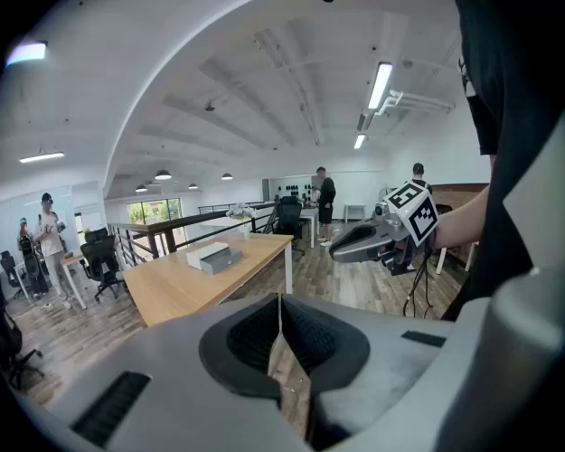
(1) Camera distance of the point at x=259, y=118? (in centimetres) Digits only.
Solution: 359.8
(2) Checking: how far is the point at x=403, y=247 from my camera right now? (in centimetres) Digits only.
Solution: 17.9
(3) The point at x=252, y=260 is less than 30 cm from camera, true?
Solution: No.
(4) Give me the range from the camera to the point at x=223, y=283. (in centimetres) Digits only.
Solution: 58.7
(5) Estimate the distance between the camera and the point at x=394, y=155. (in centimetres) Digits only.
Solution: 404.0
